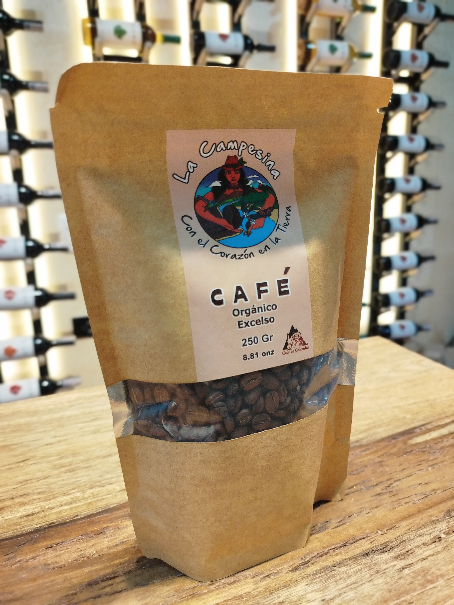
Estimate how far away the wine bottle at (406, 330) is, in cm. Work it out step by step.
Endpoints: (378, 331), (429, 327)
True size ≈ 23.9 cm
Size in the image = √((429 − 378)² + (331 − 327)²) = 51 px
Focal length ≈ 420 px
Distance = focal length × true size ÷ size in the image = 420 × 23.9 ÷ 51 = 196.8 cm
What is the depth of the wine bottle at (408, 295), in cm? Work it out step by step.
Endpoints: (378, 301), (433, 290)
True size ≈ 25.8 cm
Size in the image = √((433 − 378)² + (301 − 290)²) = 56 px
Distance = focal length × true size ÷ size in the image = 420 × 25.8 ÷ 56 = 193.5 cm
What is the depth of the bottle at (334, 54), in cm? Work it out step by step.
Endpoints: (312, 54), (371, 56)
True size ≈ 22.5 cm
Size in the image = √((371 − 312)² + (56 − 54)²) = 59 px
Distance = focal length × true size ÷ size in the image = 420 × 22.5 ÷ 59 = 160.2 cm
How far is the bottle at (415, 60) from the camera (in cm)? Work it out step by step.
Endpoints: (383, 57), (449, 64)
True size ≈ 27.2 cm
Size in the image = √((449 − 383)² + (64 − 57)²) = 66 px
Distance = focal length × true size ÷ size in the image = 420 × 27.2 ÷ 66 = 173.1 cm
